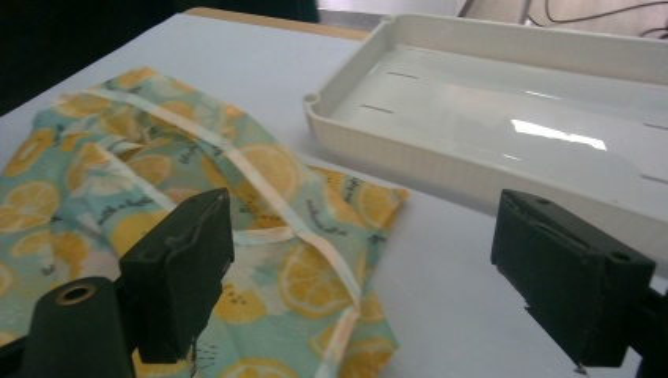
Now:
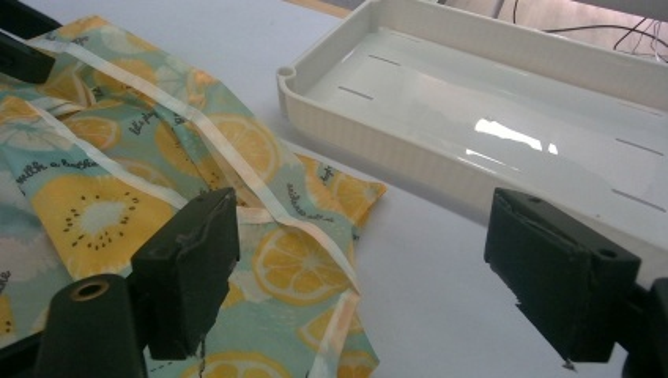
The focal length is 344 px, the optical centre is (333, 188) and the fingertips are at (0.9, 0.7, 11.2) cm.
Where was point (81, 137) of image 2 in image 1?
[140, 176]
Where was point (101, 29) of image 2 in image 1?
[150, 78]
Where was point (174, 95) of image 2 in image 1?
[210, 129]
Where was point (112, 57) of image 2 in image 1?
[160, 101]
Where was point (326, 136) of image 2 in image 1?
[352, 151]
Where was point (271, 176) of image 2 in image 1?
[292, 195]
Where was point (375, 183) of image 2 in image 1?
[398, 189]
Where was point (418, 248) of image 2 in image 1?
[442, 246]
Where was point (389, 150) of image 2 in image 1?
[410, 158]
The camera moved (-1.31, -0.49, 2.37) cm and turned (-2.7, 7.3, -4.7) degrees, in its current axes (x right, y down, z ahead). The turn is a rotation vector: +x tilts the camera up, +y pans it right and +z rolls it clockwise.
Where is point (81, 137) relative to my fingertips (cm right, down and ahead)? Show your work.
Match in image 1: (140, 176)
Lens distortion: small
Corrected for the turn = (140, 176) rotated by (2.7, -7.3, 4.7) degrees = (79, 139)
Disparity in x = 79 − 81 = -2 px, too small to triangulate
Depth by eye ≈ 18.1 cm
Right of the camera = (x − centre x) × depth ÷ focal length = (81 − 333) × 18.1 ÷ 344 = -13.3 cm
Down from the camera = (y − centre y) × depth ÷ focal length = (137 − 188) × 18.1 ÷ 344 = -2.7 cm
Offset = (right, down, depth) − fingertips = (-13.3, -2.7, 18.1) − (0.9, 0.7, 11.2) = (-14.2, -3.4, 6.9) cm
Between the fingers? no
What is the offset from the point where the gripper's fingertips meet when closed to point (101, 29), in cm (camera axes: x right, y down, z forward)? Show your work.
Match in image 1: (150, 78)
Lens distortion: small
Corrected for the turn = (150, 78) rotated by (2.7, -7.3, 4.7) degrees = (97, 32)
Disparity in x = 97 − 101 = -4 px, too small to triangulate
Depth by eye ≈ 21.8 cm
Right of the camera ≈ -14.9 cm
Down from the camera ≈ -10.2 cm
Offset = (right, down, depth) − fingertips = (-14.9, -10.2, 21.8) − (0.9, 0.7, 11.2) = (-15.8, -10.9, 10.6) cm
Between the fingers? no
